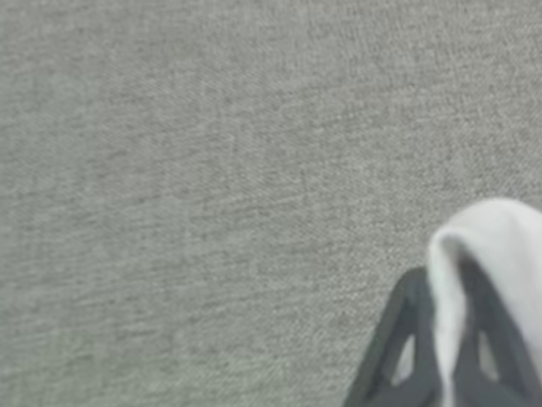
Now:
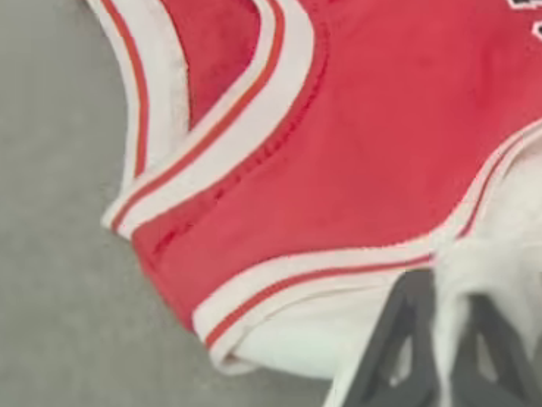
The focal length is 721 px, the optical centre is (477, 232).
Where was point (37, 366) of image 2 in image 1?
[162, 94]
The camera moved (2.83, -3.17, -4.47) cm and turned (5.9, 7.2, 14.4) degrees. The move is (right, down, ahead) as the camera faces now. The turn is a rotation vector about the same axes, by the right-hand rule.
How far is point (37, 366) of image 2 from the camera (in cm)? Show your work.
Match in image 1: (162, 94)
Lens distortion: too large to triangulate
Depth ≈ 19.9 cm
